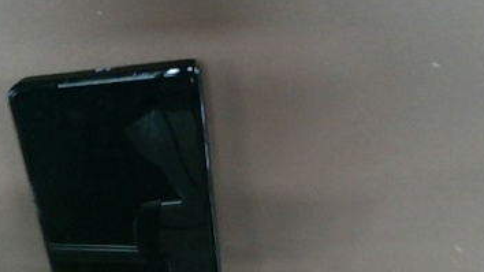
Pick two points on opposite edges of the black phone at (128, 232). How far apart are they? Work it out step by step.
Physical span ≈ 7.0 cm
Edges: (45, 242), (214, 223)
Span in the image = √((214 - 45)² + (242 - 223)²) = 170 px
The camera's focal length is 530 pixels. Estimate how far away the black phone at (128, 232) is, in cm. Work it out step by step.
Distance from the camera = focal length · physical span / span in the image = 530 · 7.0 / 170 = 21.8 cm
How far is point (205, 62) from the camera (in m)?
0.20
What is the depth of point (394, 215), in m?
0.22
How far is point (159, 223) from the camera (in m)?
0.21
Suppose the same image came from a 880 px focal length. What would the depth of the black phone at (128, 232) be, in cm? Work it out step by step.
Distance from the camera = focal length · physical span / span in the image = 880 · 7.0 / 170 = 36.2 cm
